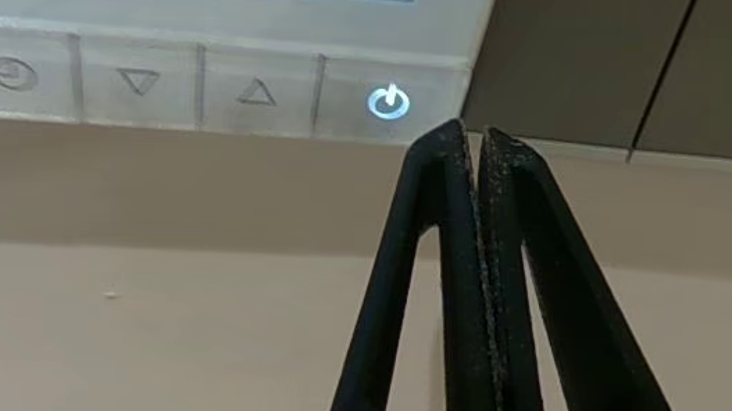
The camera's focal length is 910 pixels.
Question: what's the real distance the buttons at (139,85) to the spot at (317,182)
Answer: 0.049 meters.

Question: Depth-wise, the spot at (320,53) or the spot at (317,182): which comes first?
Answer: The spot at (320,53).

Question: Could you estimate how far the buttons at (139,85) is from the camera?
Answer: 0.124 meters.

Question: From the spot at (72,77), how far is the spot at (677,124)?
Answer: 0.089 meters.

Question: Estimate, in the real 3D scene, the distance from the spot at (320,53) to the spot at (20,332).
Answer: 0.104 meters.

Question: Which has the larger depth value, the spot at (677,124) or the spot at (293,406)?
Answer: The spot at (293,406).

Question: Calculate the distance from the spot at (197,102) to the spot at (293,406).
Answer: 0.108 meters.

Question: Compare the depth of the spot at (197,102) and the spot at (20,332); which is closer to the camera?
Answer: The spot at (197,102).

